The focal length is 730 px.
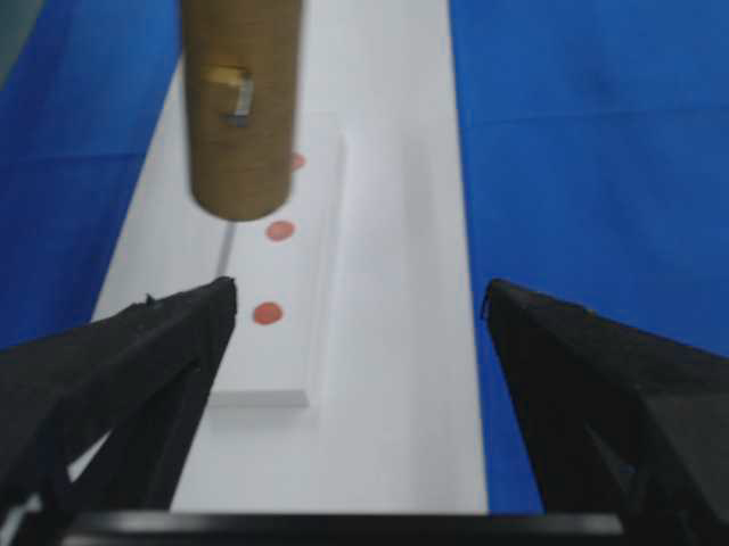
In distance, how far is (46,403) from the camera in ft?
0.301

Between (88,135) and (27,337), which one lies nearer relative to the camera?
(27,337)

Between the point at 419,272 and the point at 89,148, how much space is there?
0.282m

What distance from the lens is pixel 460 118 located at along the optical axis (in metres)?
0.517

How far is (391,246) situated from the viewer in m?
0.443

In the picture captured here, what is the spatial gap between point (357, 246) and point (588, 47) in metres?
0.262

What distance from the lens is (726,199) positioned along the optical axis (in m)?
0.441

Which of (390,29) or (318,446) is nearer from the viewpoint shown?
(318,446)

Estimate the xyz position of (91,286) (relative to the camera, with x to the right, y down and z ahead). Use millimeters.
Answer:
(-163, 11, 454)

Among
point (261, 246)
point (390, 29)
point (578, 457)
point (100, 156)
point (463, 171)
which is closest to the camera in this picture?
point (578, 457)

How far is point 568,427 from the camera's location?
0.131 m

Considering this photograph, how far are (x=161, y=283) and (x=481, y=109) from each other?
0.841 ft

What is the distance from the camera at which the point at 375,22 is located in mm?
609

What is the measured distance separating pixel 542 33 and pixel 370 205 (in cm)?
22.8

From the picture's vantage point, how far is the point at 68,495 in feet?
0.307

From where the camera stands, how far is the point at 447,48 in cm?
57.2

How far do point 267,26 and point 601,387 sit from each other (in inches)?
6.10

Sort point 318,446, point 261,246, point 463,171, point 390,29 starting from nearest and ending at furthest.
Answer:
point 318,446 < point 261,246 < point 463,171 < point 390,29

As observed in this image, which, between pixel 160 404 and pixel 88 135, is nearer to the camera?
pixel 160 404

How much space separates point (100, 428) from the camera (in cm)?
10.1

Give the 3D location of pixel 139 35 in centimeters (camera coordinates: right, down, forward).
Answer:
(-18.9, -20.8, 64.3)

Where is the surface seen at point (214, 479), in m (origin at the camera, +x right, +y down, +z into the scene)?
(-0.067, 0.104, 0.356)

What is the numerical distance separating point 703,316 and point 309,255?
0.720ft
